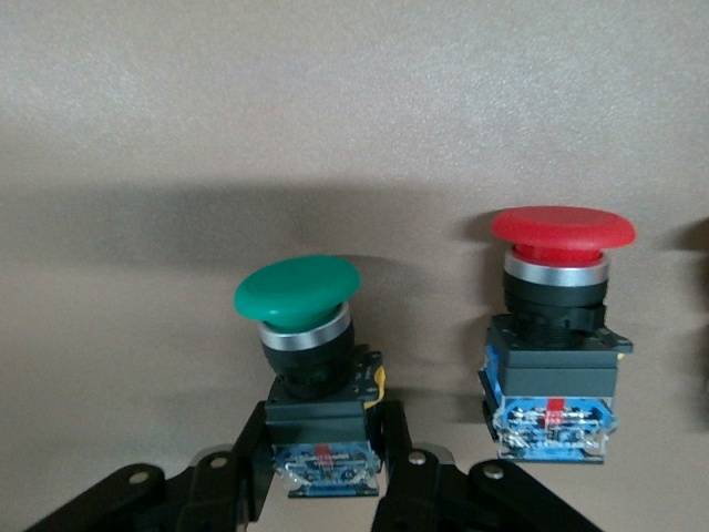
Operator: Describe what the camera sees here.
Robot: Two mushroom-head push buttons, one green and one red, are seen against a plain pale surface. The black gripper fingers reach in from the bottom edge on either side of the green button's base, while the red one sits off to the right. Soft shadows fall across the surface.
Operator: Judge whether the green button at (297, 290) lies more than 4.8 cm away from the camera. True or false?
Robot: true
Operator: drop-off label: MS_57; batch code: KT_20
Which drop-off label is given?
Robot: MS_57
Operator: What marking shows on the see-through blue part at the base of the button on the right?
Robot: It has a small red patch in the middle.
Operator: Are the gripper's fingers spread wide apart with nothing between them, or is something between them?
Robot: The base of the green button is between them.
